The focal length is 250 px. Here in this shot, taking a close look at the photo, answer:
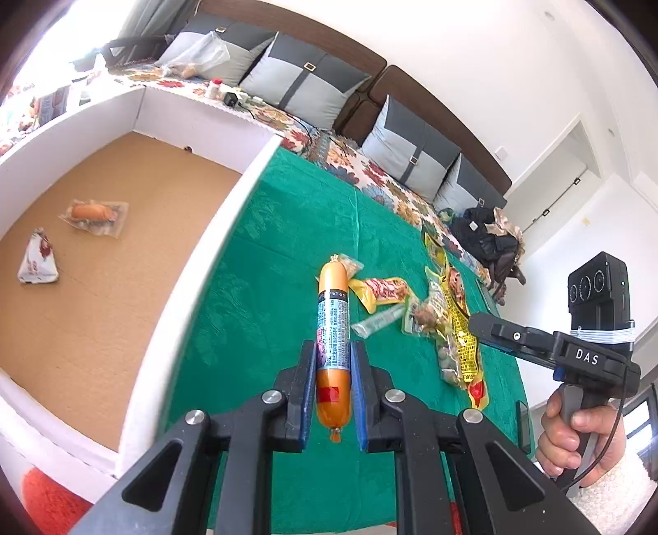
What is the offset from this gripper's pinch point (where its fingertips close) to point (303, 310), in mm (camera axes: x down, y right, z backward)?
(-1, -36, -188)

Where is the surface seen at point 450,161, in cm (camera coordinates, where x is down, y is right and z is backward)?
(-76.7, 74.5, -134.6)

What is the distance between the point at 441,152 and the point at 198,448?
1.658 meters

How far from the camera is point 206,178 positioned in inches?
13.81

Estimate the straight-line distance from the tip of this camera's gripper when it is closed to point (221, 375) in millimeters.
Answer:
142

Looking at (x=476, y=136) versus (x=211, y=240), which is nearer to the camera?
(x=211, y=240)

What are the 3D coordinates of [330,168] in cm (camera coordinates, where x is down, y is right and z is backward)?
(-43.7, -0.8, -89.6)

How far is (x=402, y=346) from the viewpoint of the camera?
385 mm

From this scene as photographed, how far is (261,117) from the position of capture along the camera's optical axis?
85.2cm

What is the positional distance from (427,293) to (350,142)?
109.4cm

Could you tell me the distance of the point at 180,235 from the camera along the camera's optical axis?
26.9 centimetres

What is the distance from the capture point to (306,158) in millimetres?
856

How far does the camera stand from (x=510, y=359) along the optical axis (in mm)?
649

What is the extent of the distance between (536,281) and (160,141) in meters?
2.810

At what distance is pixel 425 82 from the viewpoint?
3.685 ft

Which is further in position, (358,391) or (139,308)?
(139,308)

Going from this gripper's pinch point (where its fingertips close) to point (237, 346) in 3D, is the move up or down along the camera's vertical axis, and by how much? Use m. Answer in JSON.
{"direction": "down", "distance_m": 0.029}

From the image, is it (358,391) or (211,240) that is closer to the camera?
(358,391)

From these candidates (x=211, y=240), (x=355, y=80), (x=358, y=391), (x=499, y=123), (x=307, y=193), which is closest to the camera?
(x=358, y=391)

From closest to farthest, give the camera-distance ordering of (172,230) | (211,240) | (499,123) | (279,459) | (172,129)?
1. (211,240)
2. (279,459)
3. (172,230)
4. (172,129)
5. (499,123)

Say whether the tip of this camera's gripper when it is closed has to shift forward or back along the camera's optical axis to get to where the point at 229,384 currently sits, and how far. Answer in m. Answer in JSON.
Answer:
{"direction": "forward", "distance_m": 0.081}

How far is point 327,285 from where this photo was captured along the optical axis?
13.7 centimetres

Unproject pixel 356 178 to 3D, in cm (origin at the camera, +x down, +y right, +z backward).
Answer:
(-41.7, 9.8, -95.0)

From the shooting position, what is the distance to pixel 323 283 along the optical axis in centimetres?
13.9

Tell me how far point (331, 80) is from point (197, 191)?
1.146m

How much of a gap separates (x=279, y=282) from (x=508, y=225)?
1679 millimetres

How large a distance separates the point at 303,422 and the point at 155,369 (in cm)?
8.6
